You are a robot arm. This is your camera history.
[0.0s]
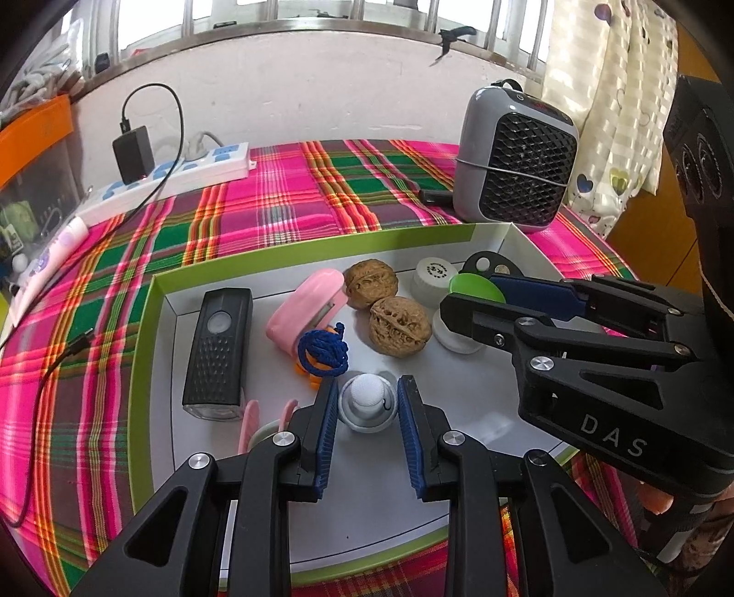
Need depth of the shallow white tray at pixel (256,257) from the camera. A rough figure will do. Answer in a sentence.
It's about 137 mm away.
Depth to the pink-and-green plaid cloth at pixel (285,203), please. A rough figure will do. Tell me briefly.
Roughly 237 mm from the viewpoint.
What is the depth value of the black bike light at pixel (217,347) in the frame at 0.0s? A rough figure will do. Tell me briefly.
Approximately 111 mm.
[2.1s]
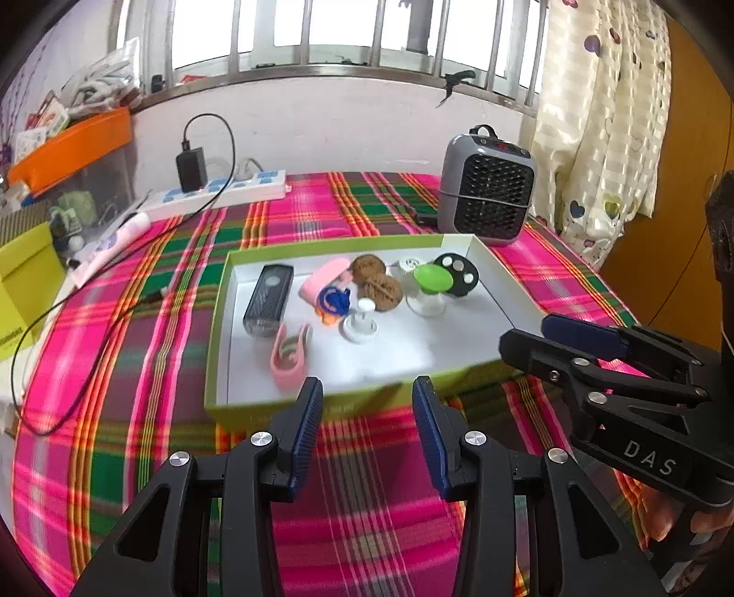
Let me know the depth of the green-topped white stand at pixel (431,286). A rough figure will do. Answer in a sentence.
I'd say 213 mm.
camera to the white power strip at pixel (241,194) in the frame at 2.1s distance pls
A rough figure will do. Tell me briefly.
Roughly 357 mm.
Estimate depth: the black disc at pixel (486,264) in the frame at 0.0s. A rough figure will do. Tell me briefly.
About 166 mm from the camera.
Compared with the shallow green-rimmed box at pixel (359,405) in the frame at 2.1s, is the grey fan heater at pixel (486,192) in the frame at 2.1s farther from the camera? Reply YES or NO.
YES.
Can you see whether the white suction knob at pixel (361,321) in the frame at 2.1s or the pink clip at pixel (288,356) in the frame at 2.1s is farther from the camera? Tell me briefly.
Farther: the white suction knob
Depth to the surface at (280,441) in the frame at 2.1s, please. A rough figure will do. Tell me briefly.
77 mm, roughly.
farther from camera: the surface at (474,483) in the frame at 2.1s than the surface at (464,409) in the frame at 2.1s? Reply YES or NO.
NO.
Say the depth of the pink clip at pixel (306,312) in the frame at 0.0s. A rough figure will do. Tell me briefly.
Estimated at 128 mm.
